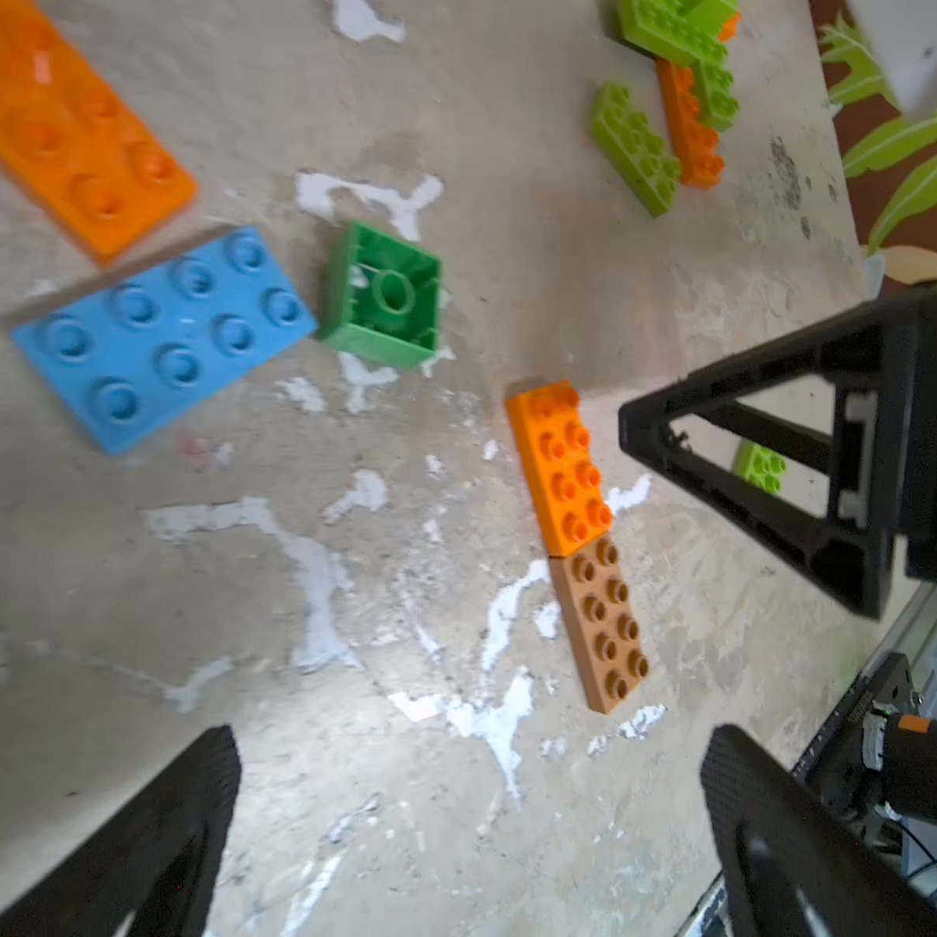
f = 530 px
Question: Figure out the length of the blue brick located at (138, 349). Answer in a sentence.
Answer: At full length, the blue brick located at (138, 349) measures close to 6.3 centimetres.

